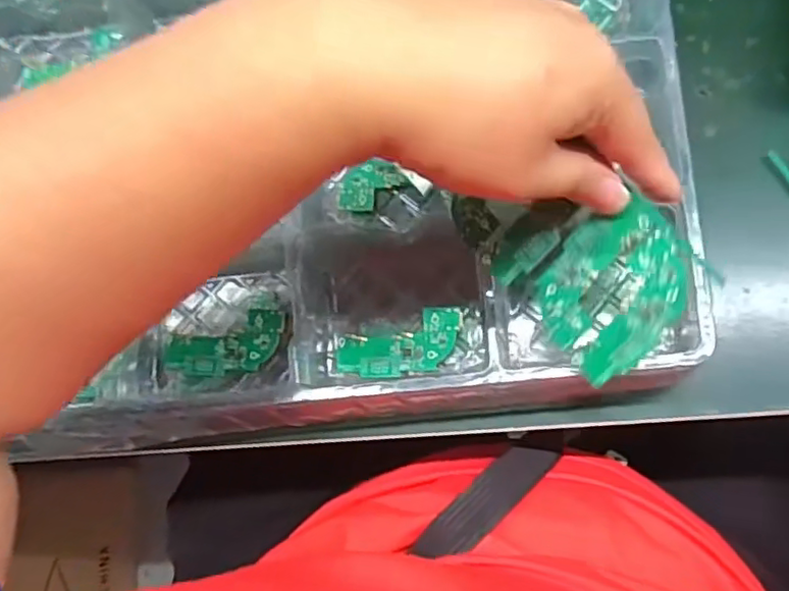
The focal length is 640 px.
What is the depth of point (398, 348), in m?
0.313
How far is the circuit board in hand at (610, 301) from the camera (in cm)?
26.3
